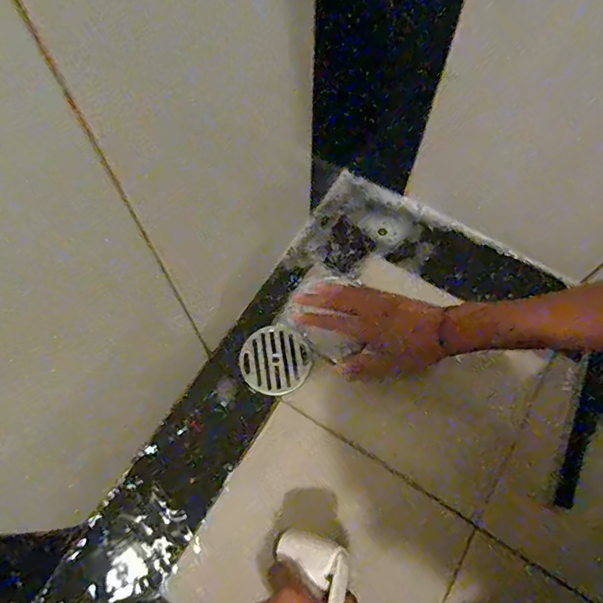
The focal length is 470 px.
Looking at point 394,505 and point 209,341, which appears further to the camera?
point 209,341

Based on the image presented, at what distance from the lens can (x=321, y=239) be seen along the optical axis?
68.3 cm

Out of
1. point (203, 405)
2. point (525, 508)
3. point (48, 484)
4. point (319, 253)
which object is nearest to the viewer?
point (48, 484)

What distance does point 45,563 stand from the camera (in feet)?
1.354

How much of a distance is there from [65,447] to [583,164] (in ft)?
2.066

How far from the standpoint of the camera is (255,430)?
22.73 inches

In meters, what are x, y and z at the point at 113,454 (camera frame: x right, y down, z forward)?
(-0.203, 0.166, 0.513)

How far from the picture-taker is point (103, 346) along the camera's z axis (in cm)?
55.4

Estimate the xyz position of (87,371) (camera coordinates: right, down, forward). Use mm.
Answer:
(-240, 79, 532)

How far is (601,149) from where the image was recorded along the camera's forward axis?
49.7 cm

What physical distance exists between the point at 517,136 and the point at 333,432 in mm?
408

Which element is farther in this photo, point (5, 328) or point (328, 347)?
point (328, 347)

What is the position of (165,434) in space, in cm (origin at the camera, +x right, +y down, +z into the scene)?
(-16.0, 15.7, 55.8)

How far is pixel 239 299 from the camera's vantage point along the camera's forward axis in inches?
25.82

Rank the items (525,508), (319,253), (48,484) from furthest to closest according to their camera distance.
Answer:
(319,253)
(525,508)
(48,484)

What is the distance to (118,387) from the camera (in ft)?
1.800

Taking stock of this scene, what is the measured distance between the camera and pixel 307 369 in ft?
1.995

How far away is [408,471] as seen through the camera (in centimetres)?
55.3

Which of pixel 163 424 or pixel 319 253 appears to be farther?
pixel 319 253

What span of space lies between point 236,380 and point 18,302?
0.854 ft

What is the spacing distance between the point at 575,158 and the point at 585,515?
381 mm

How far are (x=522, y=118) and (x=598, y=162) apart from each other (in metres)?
0.094

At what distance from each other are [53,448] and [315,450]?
11.04 inches
